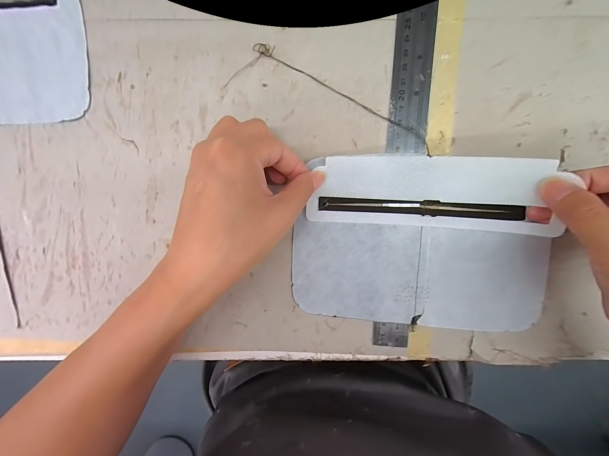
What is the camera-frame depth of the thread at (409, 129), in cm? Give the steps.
Edge pixels: (229, 78), (428, 143)
Actual size across the line of sight ~ 16.2 cm
Size in pixels = sqrt((428 - 229)**2 + (143 - 78)**2) = 209 px
Focal length ~ 260 px
Distance from the camera = focal length * actual size / size in pixels = 260 * 16.2 / 209 = 20.2 cm
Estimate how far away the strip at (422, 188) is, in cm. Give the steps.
Edge pixels: (307, 166), (583, 184)
Actual size across the line of sight ~ 20.9 cm
Size in pixels = sqrt((583 - 307)**2 + (184 - 166)**2) = 277 px
Distance from the camera = focal length * actual size / size in pixels = 260 * 20.9 / 277 = 19.6 cm
